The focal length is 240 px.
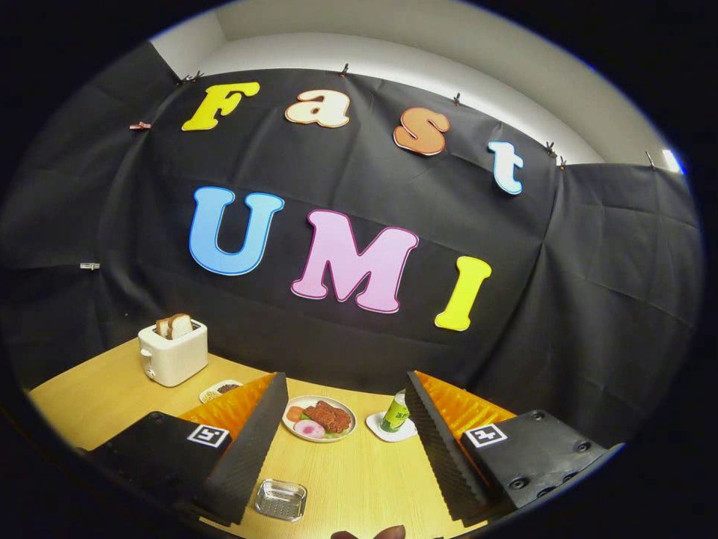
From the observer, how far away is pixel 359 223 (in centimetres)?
72.9

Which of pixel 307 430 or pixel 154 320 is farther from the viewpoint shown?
pixel 154 320

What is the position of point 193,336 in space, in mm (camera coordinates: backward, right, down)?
(-566, -478, 217)

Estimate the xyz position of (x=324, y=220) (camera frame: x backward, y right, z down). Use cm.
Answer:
(-71.8, -10.3, -16.9)

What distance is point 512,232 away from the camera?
2.556ft

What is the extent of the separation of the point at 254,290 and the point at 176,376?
40.5cm

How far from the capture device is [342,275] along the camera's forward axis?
744 millimetres

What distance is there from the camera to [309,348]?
0.771 meters

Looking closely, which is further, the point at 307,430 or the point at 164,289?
the point at 164,289

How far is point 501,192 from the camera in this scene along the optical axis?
75.9 cm

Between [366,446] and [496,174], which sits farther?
[496,174]

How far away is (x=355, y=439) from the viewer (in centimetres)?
48.2

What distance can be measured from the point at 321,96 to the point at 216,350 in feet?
3.748

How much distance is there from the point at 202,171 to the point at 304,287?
60.1 centimetres

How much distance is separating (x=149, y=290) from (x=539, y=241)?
1.574 m

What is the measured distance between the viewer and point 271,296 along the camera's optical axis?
0.739m

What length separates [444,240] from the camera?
2.491ft
